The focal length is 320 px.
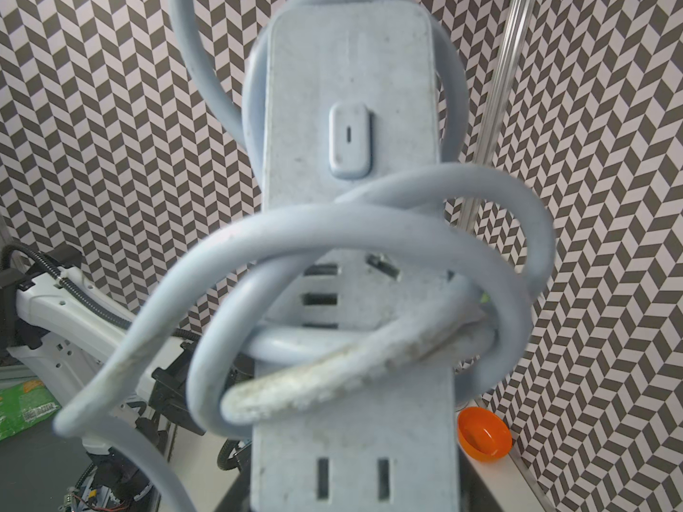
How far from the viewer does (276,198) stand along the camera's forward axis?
0.078 m

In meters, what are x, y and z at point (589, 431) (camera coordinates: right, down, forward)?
(0.385, 0.255, 0.513)

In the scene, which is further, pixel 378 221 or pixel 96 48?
pixel 96 48

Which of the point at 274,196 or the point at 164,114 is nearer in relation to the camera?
the point at 274,196

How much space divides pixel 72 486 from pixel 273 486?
0.748 metres

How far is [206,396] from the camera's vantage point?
6.6cm

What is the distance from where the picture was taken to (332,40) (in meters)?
0.086

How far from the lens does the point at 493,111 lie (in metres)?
0.717

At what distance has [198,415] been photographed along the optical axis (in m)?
0.068

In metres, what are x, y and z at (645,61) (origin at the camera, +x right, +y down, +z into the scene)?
(0.384, -0.232, 0.435)

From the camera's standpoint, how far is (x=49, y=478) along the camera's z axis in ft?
1.785

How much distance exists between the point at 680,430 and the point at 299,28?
1.932 feet

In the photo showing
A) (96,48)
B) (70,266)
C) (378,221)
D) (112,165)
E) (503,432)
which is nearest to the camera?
(378,221)

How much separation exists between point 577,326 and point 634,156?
24.4 cm

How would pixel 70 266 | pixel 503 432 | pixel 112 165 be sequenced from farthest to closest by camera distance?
pixel 503 432, pixel 112 165, pixel 70 266

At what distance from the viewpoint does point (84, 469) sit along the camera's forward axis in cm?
56.6

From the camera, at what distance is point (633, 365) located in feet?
1.488

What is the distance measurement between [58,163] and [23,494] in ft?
1.812

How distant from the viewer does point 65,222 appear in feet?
2.049

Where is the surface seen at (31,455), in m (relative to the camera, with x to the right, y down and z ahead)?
(-0.593, 0.356, 0.571)

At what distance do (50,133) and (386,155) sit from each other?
0.739 metres

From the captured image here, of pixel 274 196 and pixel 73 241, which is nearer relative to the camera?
pixel 274 196

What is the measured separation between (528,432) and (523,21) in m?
0.737
